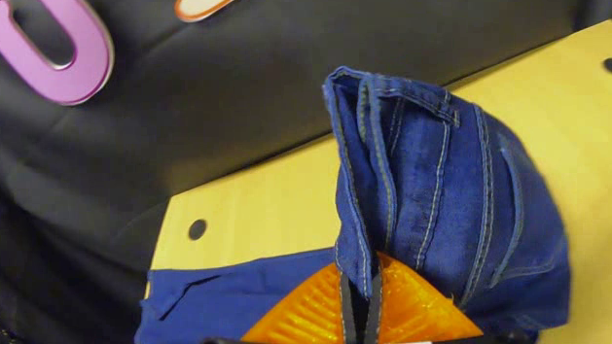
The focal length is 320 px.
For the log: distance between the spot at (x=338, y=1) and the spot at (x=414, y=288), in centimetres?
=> 35.1 cm
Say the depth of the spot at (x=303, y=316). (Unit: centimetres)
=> 10.0 cm
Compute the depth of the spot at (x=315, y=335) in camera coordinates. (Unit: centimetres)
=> 8.7 cm
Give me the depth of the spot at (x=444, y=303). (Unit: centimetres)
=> 9.6 cm
